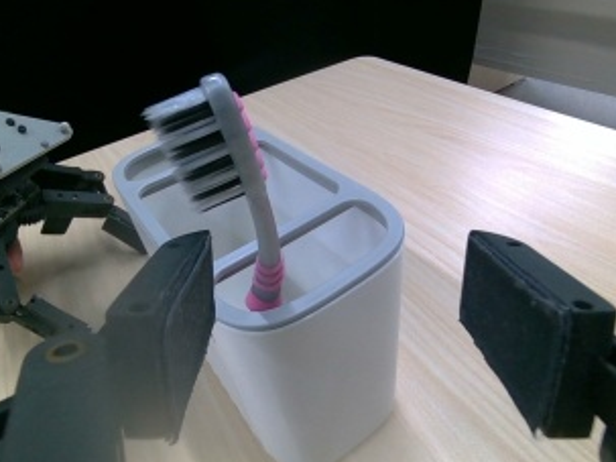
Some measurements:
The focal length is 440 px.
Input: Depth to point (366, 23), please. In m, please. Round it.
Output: Looks like 1.25m.
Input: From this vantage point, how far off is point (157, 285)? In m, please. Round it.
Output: Looks like 0.08m.
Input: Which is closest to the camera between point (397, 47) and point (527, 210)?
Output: That's point (527, 210).
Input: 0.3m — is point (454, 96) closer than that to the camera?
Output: Nope.
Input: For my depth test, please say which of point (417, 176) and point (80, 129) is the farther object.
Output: It's point (80, 129).
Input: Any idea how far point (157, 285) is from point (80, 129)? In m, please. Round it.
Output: They're about 1.14m apart.
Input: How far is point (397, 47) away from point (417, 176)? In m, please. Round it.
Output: It's about 1.08m.
